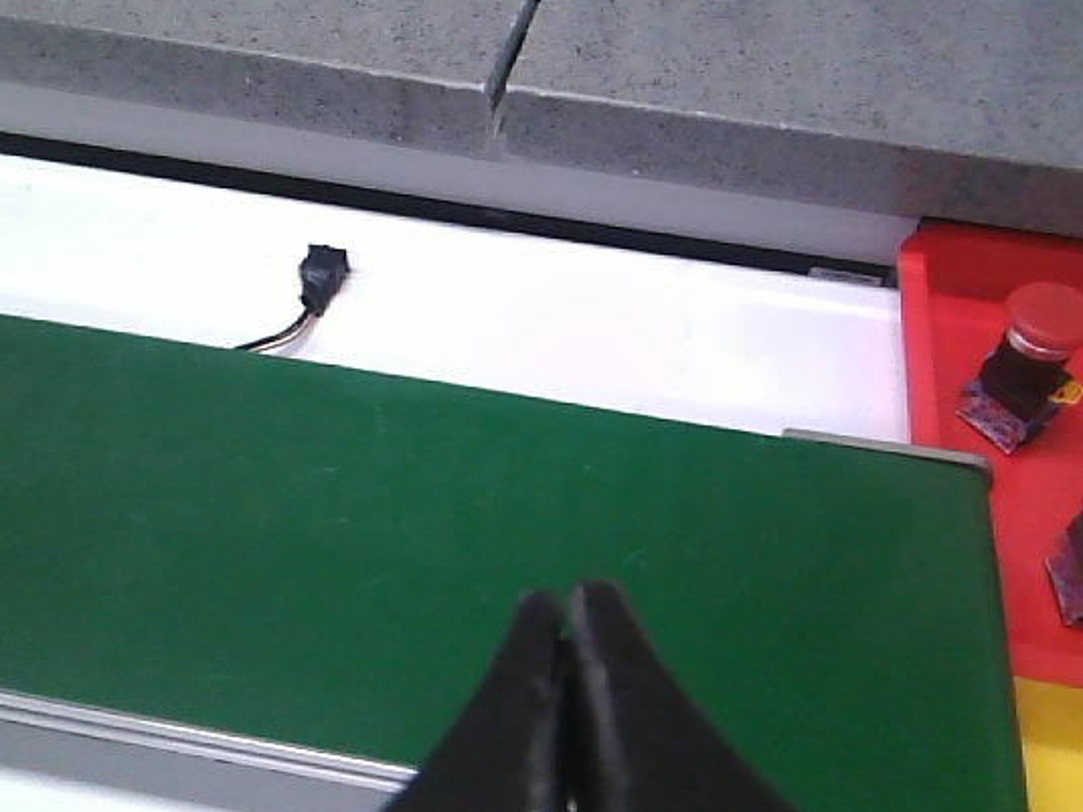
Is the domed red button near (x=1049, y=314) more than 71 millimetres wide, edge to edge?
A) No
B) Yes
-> A) No
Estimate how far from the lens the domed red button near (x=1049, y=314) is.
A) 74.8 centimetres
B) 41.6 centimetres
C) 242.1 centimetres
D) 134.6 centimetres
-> B) 41.6 centimetres
